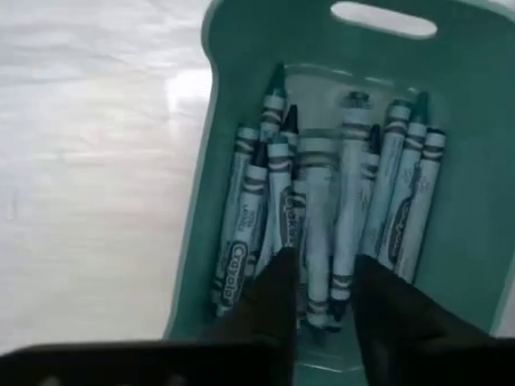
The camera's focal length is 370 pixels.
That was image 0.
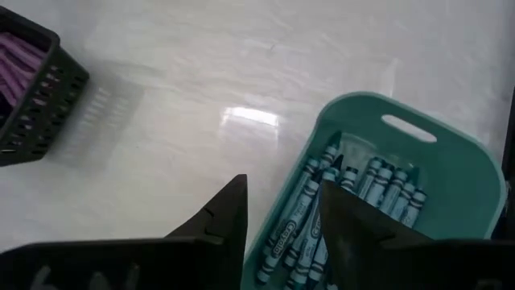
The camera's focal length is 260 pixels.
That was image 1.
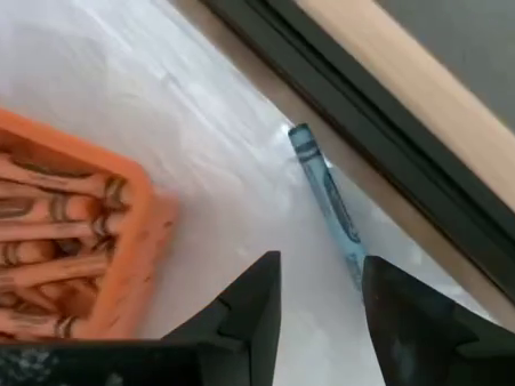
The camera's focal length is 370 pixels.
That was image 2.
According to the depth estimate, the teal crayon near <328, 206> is 14.5 cm from the camera.
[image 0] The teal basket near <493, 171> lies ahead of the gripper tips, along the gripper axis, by 2.9 cm.
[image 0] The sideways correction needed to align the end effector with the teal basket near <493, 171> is 6.0 cm to the right.
